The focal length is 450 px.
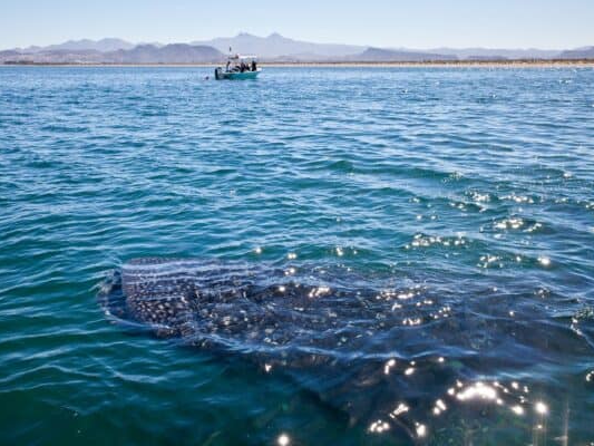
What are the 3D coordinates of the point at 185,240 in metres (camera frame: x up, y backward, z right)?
(-0.41, -10.68, -2.62)

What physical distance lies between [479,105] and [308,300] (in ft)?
106

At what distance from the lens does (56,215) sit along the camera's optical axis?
12.2 m

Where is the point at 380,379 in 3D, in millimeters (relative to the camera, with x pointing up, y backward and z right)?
(-1961, -5681, 1047)

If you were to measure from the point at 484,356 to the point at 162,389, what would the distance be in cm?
425

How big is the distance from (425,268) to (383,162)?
911cm

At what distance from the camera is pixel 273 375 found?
5918 mm

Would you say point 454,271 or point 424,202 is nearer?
point 454,271

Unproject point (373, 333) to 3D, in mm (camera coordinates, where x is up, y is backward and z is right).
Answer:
(-1609, -6583, 1116)

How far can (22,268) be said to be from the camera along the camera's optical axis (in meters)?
9.41

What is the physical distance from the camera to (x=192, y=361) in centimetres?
632

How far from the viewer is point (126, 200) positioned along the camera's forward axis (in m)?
13.7

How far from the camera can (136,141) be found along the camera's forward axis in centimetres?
2265

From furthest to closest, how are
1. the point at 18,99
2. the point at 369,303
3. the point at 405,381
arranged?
the point at 18,99
the point at 369,303
the point at 405,381

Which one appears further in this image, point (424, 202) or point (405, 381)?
point (424, 202)

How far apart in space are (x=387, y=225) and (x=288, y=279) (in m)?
3.81

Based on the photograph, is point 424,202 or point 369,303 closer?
point 369,303

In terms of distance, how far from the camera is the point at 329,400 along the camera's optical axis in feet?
17.9

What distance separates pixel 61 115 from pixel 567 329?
109 ft

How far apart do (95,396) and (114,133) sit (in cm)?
2152

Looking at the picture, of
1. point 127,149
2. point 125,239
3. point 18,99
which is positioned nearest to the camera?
point 125,239

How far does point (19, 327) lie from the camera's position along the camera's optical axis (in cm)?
732

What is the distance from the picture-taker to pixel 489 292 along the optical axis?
25.2 ft
